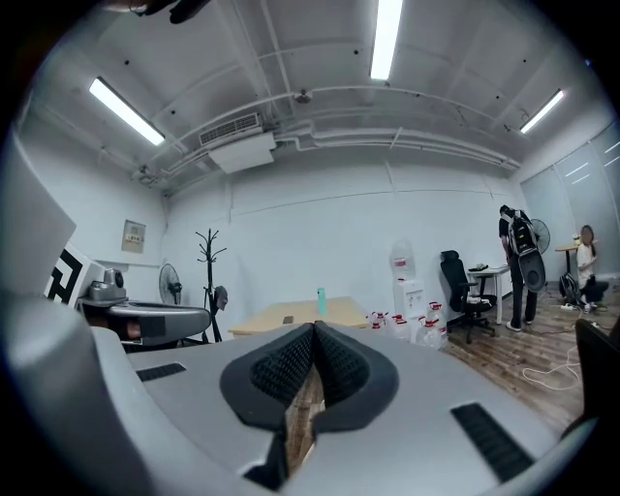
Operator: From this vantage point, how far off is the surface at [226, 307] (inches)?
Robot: 84.9
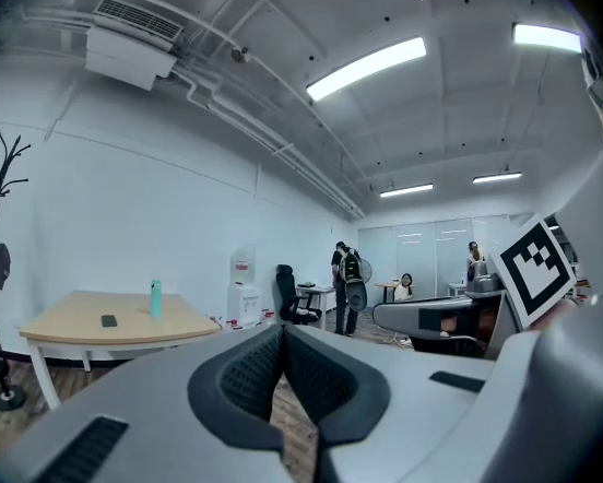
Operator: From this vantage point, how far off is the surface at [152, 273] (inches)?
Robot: 52.3
